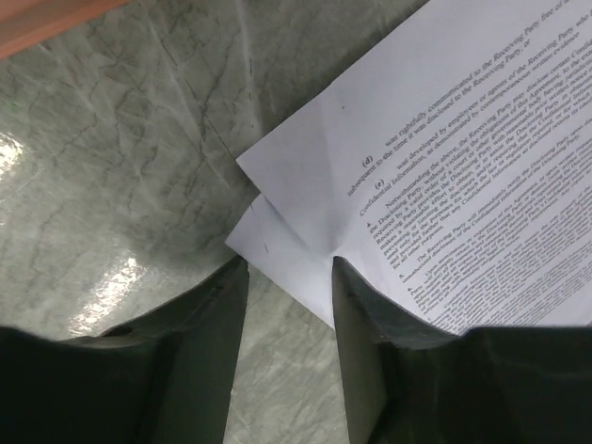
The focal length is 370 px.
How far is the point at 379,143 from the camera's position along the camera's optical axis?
14.7cm

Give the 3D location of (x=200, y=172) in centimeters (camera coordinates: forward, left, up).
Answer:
(13.0, 3.3, 1.7)

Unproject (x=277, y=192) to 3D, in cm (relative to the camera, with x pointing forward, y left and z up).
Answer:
(14.3, 0.7, 1.1)

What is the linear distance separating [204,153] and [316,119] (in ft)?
0.14

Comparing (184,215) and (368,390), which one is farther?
(184,215)

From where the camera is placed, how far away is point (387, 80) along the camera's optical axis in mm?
136

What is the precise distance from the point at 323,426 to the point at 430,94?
20.7cm

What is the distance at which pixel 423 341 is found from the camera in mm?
67

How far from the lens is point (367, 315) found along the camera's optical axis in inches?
3.39

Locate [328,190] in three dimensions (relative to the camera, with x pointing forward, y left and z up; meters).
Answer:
(0.150, -0.013, 0.013)

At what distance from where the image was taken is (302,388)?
209 mm

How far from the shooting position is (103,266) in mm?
134

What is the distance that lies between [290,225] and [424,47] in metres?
0.08

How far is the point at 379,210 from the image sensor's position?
163 mm

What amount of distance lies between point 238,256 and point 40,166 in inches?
2.77

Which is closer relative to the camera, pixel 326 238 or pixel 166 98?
pixel 166 98

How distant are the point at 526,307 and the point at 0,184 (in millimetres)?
302

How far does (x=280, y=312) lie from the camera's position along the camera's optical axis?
175mm

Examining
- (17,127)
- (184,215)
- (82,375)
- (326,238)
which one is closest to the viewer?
(82,375)

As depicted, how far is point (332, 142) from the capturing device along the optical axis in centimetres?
14.0

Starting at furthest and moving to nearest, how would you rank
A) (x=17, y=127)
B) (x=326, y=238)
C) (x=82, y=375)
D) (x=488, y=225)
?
(x=488, y=225) > (x=326, y=238) > (x=17, y=127) > (x=82, y=375)

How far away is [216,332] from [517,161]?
165 millimetres
